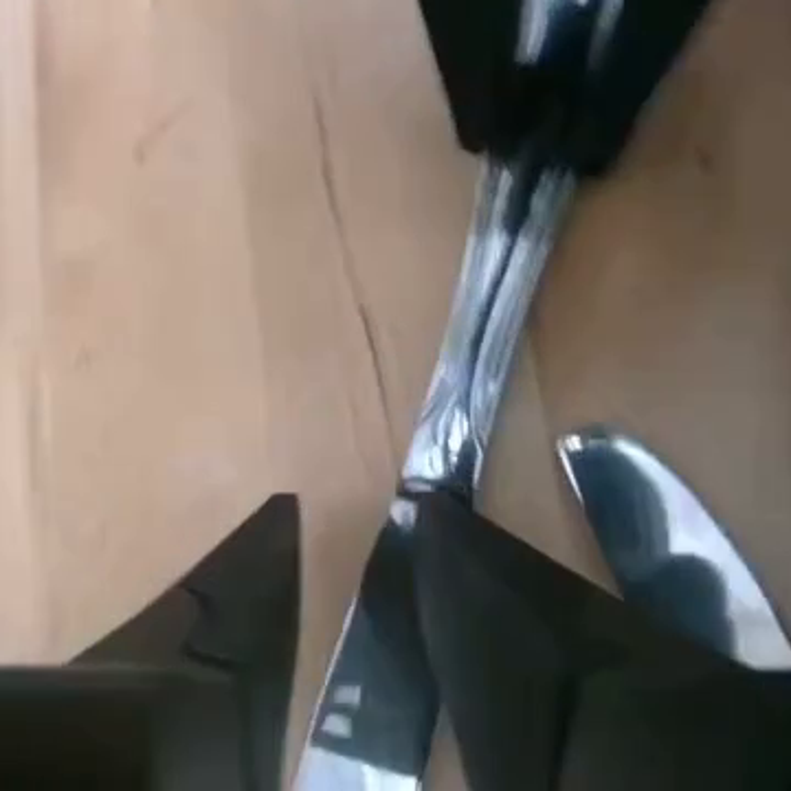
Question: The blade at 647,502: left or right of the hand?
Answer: Right, judging by the image.

